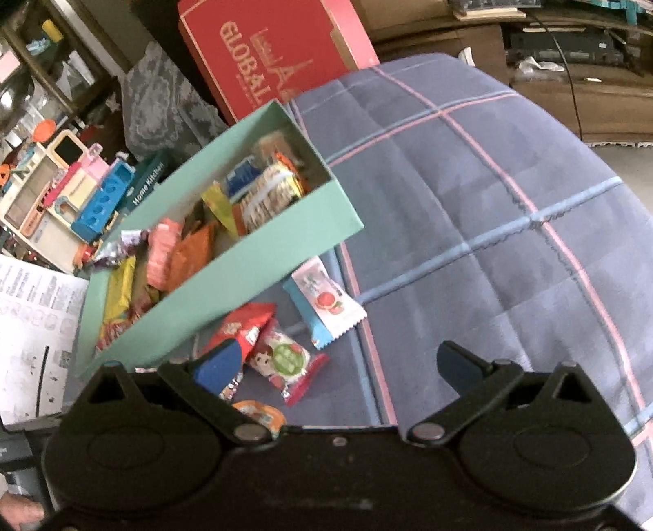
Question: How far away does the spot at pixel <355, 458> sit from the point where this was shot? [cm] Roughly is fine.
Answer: ~5 centimeters

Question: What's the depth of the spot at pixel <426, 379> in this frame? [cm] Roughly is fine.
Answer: ~17 centimeters

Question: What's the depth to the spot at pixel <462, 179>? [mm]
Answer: ~233 millimeters

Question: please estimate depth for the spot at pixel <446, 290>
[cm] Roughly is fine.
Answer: ~19 centimeters

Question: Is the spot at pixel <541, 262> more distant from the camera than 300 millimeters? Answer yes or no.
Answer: No

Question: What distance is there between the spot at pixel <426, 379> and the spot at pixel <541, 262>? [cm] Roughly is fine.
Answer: ~11 centimeters

